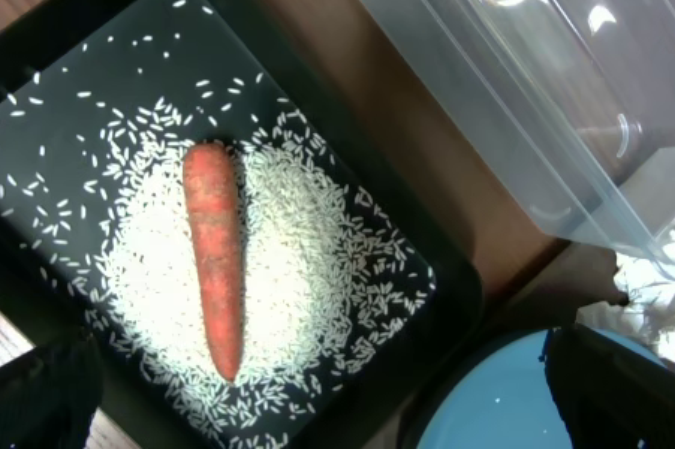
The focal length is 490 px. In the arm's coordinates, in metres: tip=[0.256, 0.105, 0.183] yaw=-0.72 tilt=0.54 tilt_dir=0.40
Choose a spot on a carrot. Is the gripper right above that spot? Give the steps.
Carrot: at (208, 172)
Going straight down, the gripper lands at: (238, 250)
Gap right in the image ≈ -0.016 m
Gap up in the image ≈ 0.041 m
Image right, in the arm's axes = (cos(yaw), sin(yaw)) = (cos(-0.72), sin(-0.72)) = (0.752, -0.659)
Image up, in the arm's axes = (-sin(yaw), cos(yaw)) = (0.659, 0.752)
Move = gap right × image right + gap up × image up = -0.016 × (0.752, -0.659) + 0.041 × (0.659, 0.752) = (0.015, 0.041) m
Goal = tip + move = (0.256, 0.105) + (0.015, 0.041) = (0.271, 0.146) m
Length of the move = √(0.015² + 0.041²) = 0.044 m
Lined up (within 0.02 m)? 0.044 ≥ 0.02, so no
